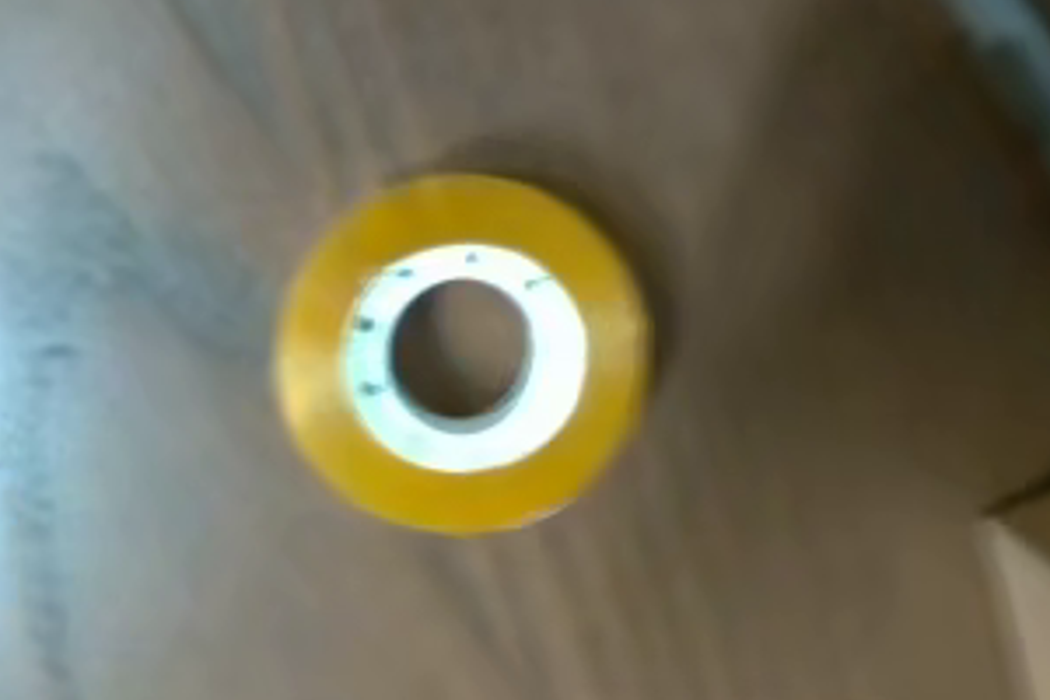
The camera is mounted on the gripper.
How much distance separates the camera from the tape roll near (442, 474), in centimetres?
about 17.7 cm
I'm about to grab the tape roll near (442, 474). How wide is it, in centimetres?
about 5.6 cm
